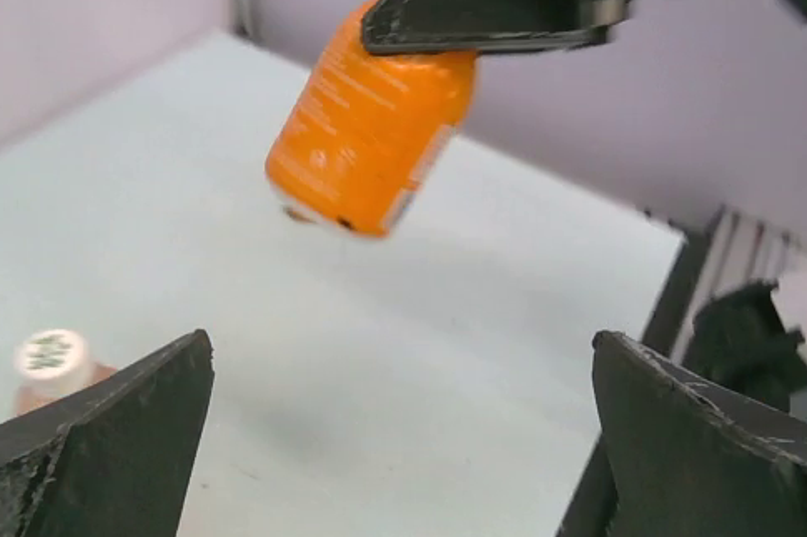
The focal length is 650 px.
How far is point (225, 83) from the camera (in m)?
0.857
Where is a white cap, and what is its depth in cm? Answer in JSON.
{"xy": [54, 359], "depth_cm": 30.7}
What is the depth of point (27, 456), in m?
0.080
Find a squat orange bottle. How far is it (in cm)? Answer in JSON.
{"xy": [366, 130], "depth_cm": 25.6}
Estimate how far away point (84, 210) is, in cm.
67.7
